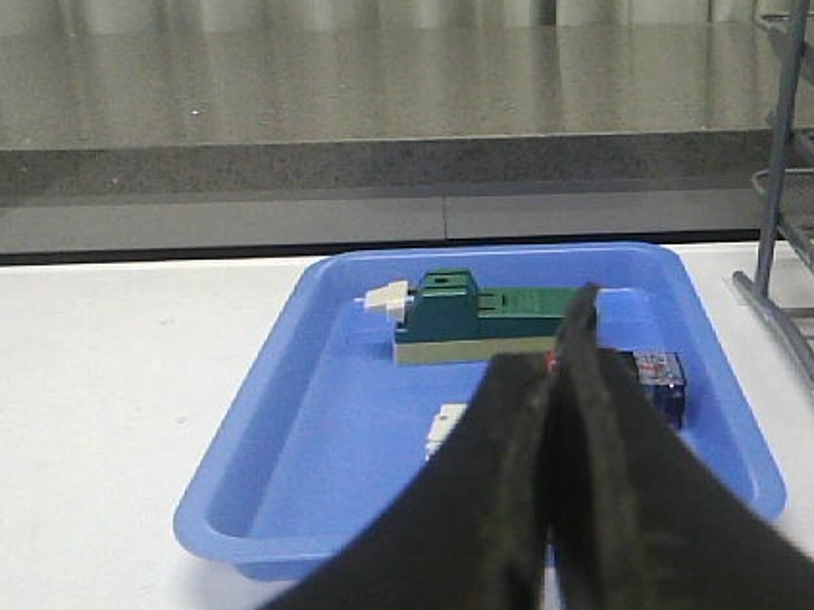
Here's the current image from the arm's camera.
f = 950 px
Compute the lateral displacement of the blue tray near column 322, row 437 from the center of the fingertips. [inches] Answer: 4.4in left
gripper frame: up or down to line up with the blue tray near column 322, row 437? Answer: down
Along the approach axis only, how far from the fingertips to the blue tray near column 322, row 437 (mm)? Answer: 315mm
